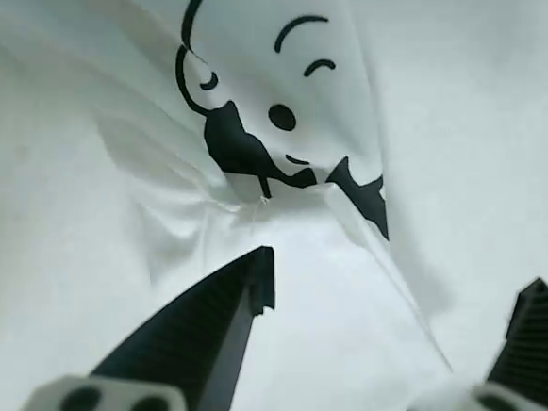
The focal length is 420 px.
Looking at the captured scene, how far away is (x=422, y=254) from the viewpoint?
182 mm

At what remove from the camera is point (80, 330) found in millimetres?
200

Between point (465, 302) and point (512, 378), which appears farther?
point (465, 302)

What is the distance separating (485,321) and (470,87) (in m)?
0.110

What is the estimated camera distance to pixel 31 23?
0.144 metres

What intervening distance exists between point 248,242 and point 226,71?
6.5 centimetres

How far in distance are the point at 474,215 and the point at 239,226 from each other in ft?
0.321

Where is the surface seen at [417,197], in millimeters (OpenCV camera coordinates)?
(59, -3, 172)

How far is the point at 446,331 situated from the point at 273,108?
0.432 feet

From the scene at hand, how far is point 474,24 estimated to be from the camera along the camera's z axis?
0.475 feet

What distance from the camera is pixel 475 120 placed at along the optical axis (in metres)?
0.158

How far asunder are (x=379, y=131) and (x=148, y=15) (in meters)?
0.091

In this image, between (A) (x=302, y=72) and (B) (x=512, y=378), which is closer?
(B) (x=512, y=378)

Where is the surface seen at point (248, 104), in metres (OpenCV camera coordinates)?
(-0.009, -0.038, 0.159)

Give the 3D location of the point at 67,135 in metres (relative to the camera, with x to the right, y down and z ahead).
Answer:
(-0.076, -0.026, 0.162)

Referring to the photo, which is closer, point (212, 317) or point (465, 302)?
point (212, 317)

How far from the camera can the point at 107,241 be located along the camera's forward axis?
0.594 feet

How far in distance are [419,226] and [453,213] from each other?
0.015m

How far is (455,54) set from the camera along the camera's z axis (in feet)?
0.489

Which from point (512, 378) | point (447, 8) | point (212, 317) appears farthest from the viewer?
point (447, 8)

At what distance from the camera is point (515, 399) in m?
0.071

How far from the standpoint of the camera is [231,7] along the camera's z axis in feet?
0.473

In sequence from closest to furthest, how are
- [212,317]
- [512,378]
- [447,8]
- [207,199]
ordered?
1. [512,378]
2. [212,317]
3. [447,8]
4. [207,199]
